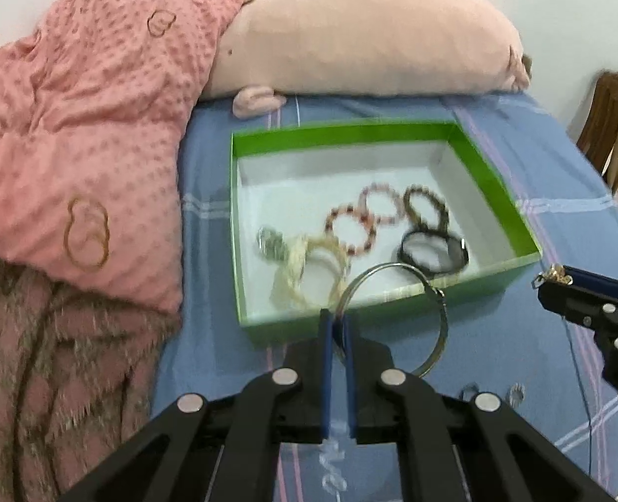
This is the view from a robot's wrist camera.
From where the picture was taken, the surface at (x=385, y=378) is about 7.6 centimetres away.
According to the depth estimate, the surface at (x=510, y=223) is 26.8 centimetres from the camera.
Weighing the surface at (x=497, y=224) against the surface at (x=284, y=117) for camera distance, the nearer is the surface at (x=497, y=224).
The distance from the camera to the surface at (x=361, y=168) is 36.9 centimetres.
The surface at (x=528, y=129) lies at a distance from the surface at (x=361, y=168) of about 41.1 centimetres.
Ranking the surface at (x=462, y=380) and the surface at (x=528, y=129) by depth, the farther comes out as the surface at (x=528, y=129).
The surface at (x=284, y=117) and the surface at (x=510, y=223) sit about 35.0 centimetres from each other.
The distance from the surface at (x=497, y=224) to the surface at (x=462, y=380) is 17.2 centimetres.
